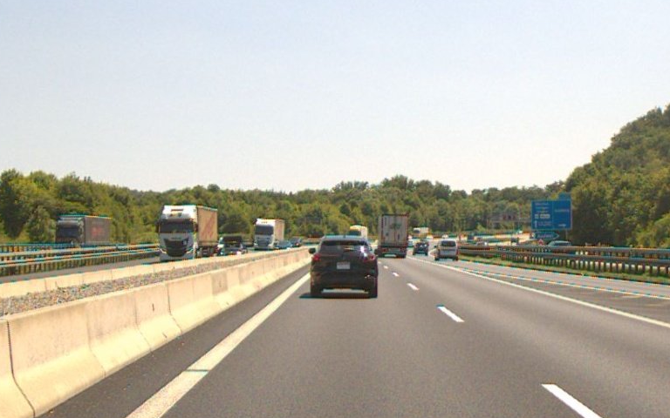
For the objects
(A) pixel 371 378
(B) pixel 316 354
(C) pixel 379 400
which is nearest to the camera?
(C) pixel 379 400

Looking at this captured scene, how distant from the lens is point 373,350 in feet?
62.8

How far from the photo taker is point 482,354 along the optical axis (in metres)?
18.2

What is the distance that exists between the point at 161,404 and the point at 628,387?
493cm

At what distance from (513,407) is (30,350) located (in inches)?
171

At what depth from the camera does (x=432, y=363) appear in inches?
673

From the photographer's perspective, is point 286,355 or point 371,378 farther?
point 286,355

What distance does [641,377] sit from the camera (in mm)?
15794

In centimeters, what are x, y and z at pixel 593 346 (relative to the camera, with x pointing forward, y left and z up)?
(2016, -373, -188)

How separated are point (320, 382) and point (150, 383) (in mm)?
1776

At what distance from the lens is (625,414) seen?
12421 millimetres

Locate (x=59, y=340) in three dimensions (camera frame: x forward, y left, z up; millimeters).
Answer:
(13753, 2667, -1214)

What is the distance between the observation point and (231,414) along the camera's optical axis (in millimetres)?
12221

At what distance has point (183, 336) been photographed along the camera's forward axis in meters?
21.6

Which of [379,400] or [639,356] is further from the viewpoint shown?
[639,356]

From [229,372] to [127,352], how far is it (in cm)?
168

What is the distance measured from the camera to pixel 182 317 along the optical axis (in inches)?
915

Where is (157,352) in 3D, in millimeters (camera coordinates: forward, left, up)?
(18416, 2316, -1786)

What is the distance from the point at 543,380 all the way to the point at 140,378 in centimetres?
435

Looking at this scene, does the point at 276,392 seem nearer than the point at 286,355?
Yes

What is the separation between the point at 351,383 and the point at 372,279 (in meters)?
21.0

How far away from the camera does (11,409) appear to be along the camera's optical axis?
1111 cm

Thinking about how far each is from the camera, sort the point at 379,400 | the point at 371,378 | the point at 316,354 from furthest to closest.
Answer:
the point at 316,354 > the point at 371,378 > the point at 379,400
